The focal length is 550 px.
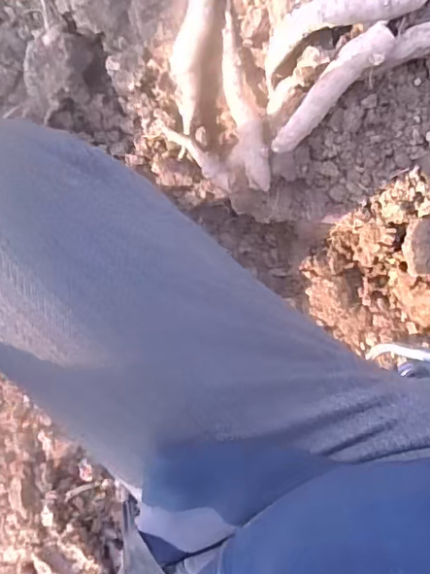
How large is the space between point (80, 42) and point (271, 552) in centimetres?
72.7

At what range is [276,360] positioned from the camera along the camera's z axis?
403 mm

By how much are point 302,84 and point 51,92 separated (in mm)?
348

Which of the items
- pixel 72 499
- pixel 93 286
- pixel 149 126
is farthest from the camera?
pixel 149 126

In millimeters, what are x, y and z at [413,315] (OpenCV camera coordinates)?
(282, 37, 773)

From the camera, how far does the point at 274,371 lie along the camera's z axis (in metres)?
0.398

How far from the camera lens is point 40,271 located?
314 mm

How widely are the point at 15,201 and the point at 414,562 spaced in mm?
255

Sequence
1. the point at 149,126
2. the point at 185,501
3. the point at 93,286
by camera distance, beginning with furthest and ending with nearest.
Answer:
1. the point at 149,126
2. the point at 185,501
3. the point at 93,286

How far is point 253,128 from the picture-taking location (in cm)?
66.0

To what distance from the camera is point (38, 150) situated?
0.340 m

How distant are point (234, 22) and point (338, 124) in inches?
7.24

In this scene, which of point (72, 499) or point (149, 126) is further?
point (149, 126)

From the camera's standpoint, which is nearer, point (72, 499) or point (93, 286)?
point (93, 286)

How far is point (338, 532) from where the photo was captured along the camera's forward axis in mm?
214

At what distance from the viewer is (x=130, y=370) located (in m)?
0.350

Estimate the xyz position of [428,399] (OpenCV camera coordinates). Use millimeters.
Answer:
(162, 84, 415)

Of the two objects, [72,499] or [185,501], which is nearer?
[185,501]

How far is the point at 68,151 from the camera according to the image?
0.356m

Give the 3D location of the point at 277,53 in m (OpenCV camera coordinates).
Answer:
(0.074, -0.279, 0.634)

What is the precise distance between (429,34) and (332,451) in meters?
0.486

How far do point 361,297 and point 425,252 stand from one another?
13.5 centimetres

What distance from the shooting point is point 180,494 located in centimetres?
38.1
